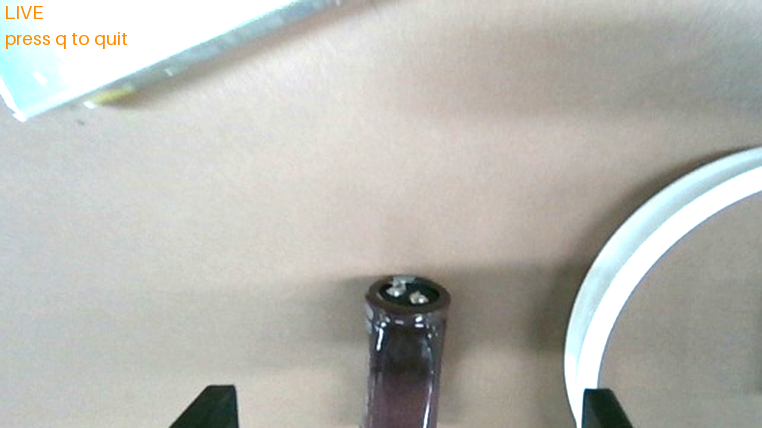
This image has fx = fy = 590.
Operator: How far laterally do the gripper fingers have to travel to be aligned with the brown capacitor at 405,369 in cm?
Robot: Left by 0.4 cm.
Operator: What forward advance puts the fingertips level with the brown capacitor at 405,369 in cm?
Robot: 3.6 cm.
